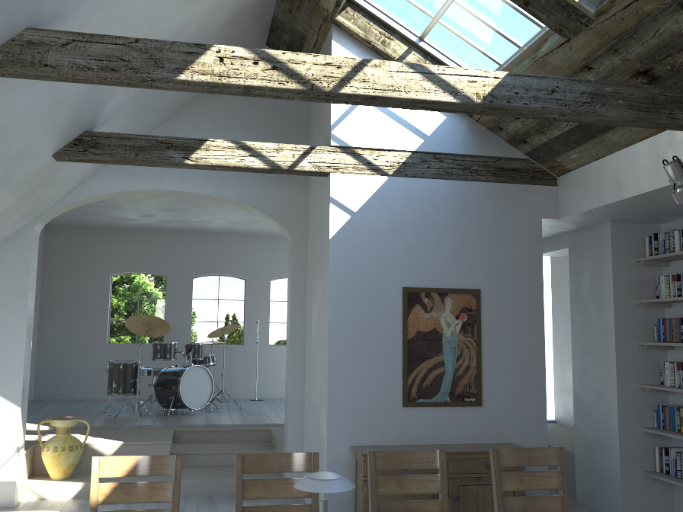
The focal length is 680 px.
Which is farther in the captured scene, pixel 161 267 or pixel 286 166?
pixel 161 267

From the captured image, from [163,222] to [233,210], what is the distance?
1.74 metres

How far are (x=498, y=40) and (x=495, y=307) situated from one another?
2.34 metres

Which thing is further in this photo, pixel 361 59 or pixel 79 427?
pixel 79 427

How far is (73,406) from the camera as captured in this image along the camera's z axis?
33.8 feet

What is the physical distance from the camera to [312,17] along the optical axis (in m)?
6.28

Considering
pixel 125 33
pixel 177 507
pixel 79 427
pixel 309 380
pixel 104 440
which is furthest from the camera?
pixel 79 427

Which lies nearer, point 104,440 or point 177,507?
point 177,507

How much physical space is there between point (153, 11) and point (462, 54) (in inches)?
109

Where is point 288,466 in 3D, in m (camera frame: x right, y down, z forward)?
(-0.29, 1.17, 3.77)

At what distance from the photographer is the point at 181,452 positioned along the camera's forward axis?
763cm

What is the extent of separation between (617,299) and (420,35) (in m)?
3.09

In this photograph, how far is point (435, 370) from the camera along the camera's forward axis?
602 cm

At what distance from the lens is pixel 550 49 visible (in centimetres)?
486

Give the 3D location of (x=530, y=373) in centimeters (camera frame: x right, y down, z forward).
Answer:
(172, 107, 620)

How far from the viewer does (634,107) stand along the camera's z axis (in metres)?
4.45

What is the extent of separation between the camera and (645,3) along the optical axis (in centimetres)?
403

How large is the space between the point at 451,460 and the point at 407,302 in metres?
1.38

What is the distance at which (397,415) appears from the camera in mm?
5905

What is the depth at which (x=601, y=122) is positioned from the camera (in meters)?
4.55

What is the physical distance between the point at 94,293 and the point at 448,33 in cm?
814

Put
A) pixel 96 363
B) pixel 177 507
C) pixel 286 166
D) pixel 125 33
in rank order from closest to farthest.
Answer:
1. pixel 177 507
2. pixel 125 33
3. pixel 286 166
4. pixel 96 363

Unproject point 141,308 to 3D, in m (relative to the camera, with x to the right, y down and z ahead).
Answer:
(-3.51, 0.93, 11.84)
